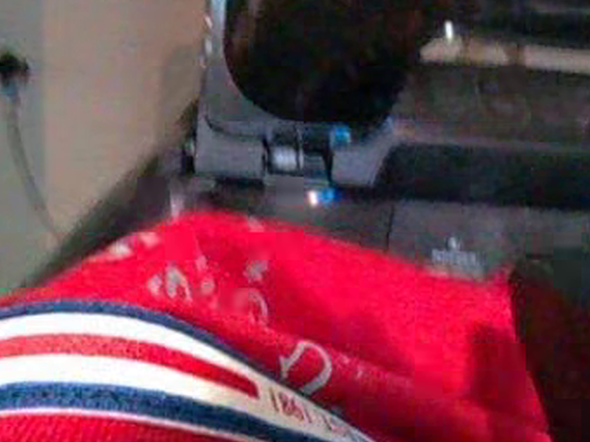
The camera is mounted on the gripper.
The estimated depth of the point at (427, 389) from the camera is 4.7 inches.
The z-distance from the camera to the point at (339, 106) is 19.0 inches.
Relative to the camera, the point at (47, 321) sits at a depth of 3.1 inches.
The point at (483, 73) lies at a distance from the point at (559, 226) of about 5.0 inches.
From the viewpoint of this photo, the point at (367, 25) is 17.8 inches away.
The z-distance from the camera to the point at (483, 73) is 19.1 inches.
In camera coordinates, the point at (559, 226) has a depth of 20.3 inches.
